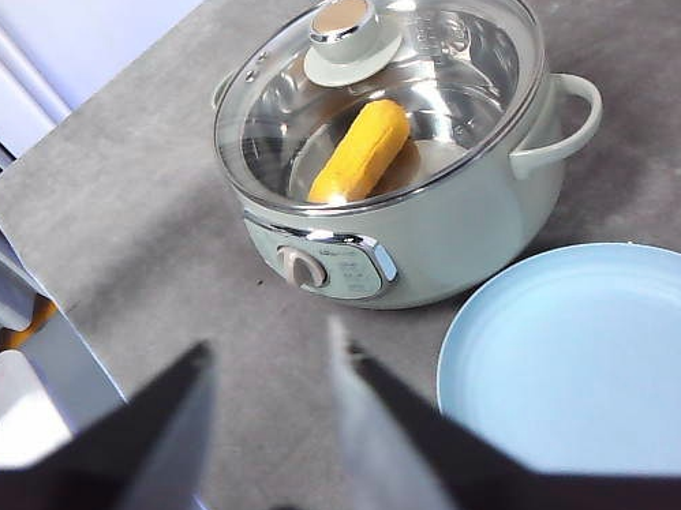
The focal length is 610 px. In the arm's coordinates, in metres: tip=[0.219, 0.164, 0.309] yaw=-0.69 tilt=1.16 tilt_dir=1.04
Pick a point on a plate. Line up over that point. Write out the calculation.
Plate: at (580, 364)
Going straight down, the gripper lands: below the image
Gap right in the image ~ 0.107 m
Gap up in the image ~ 0.135 m
Image right, in the arm's axes = (cos(yaw), sin(yaw)) = (cos(-0.69), sin(-0.69)) = (0.771, -0.637)
Image up, in the arm's axes = (-sin(yaw), cos(yaw)) = (0.637, 0.771)
Move = gap right * image right + gap up * image up = 0.107 * (0.771, -0.637) + 0.135 * (0.637, 0.771) = (0.168, 0.036) m
New position = tip + move = (0.219, 0.164) + (0.168, 0.036) = (0.387, 0.200) m
Length of the move = sqrt(0.168**2 + 0.036**2) = 0.172 m
Lined up before moving (within 0.02 m)? 0.172 >= 0.02, so no
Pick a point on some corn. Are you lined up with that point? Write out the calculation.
Corn: at (360, 152)
Going straight down, the gripper lands: below the image
Gap right in the image ~ 0.000 m
Gap up in the image ~ 0.297 m
Image right, in the arm's axes = (cos(yaw), sin(yaw)) = (cos(-0.69), sin(-0.69)) = (0.771, -0.637)
Image up, in the arm's axes = (-sin(yaw), cos(yaw)) = (0.637, 0.771)
Move = gap right * image right + gap up * image up = 0.000 * (0.771, -0.637) + 0.297 * (0.637, 0.771) = (0.189, 0.229) m
New position = tip + move = (0.219, 0.164) + (0.189, 0.229) = (0.408, 0.393) m
Length of the move = sqrt(0.189**2 + 0.229**2) = 0.297 m
Lined up (within 0.02 m)? 0.297 >= 0.02, so no
